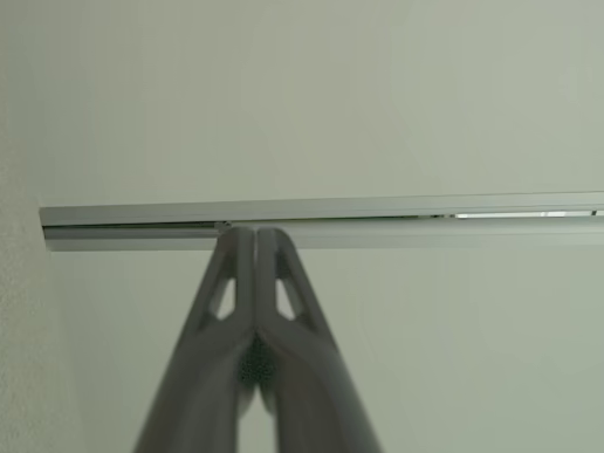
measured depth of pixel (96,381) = 83.9 cm.
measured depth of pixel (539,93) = 67.9 cm.
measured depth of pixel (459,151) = 71.0 cm.
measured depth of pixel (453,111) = 68.8 cm.
